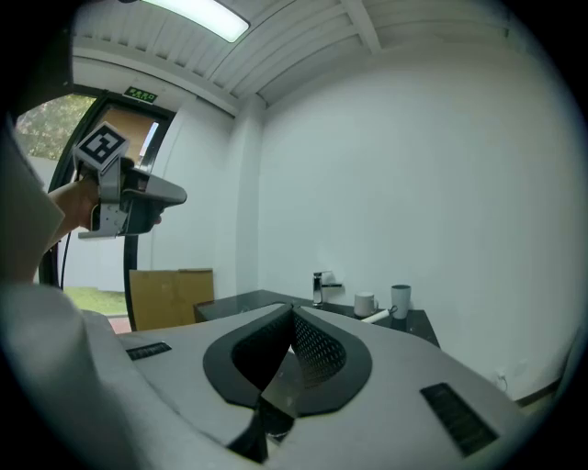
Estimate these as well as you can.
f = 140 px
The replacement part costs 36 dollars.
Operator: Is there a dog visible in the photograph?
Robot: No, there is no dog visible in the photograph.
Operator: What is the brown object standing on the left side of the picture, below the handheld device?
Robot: A cardboard box.
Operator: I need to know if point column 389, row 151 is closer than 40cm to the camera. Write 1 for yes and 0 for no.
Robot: 0
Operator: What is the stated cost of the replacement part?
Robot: The stated cost of the replacement part is 36 dollars.
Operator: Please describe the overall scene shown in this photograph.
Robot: The photograph shows a plain indoor room with white walls, seen through a wide-angle lens with a gripper in the foreground. A dark surface holding several small items stands near the wall. At the left, a hand holds a device bearing a black-and-white square marker in front of a dark-framed glass door.
